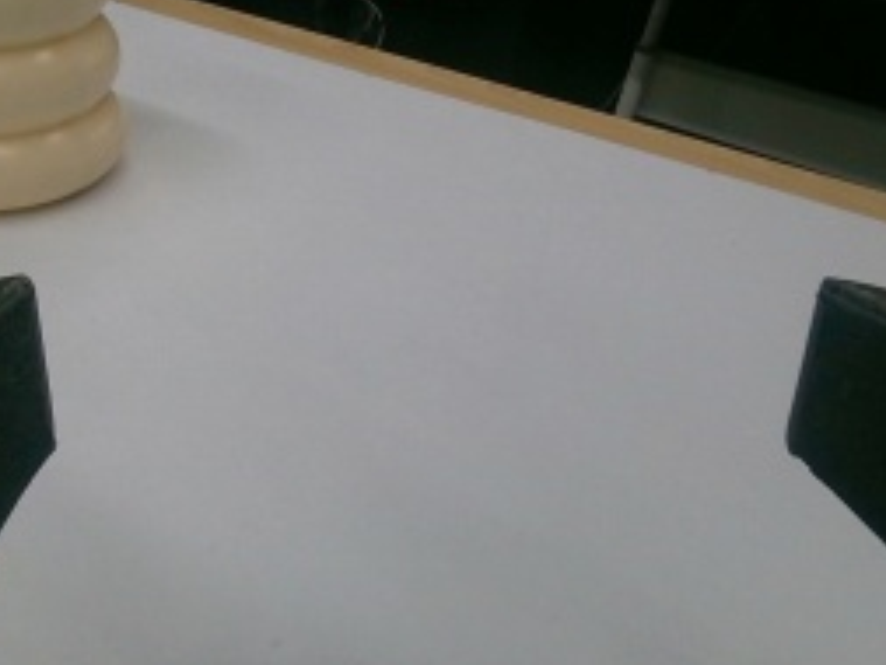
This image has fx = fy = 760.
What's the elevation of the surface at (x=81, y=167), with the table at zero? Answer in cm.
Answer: 1.6 centimeters
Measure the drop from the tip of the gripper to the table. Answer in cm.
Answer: 9.2 centimeters
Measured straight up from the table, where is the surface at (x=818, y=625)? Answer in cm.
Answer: 0.0 centimeters
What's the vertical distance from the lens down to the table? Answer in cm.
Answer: 16.4 centimeters
